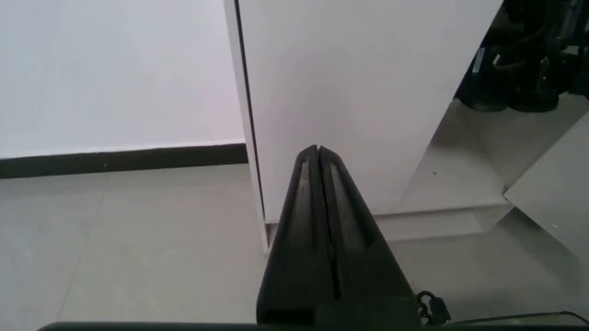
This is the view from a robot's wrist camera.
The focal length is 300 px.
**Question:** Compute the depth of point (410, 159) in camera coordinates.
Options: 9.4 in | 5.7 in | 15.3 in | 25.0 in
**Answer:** 15.3 in

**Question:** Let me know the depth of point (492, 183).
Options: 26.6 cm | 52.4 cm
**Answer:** 52.4 cm

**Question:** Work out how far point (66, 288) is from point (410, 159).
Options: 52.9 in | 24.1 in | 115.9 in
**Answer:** 24.1 in

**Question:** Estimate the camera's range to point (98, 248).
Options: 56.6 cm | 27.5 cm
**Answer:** 56.6 cm

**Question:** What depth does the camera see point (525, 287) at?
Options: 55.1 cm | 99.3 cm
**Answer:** 55.1 cm

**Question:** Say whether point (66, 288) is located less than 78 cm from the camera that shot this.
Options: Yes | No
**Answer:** Yes

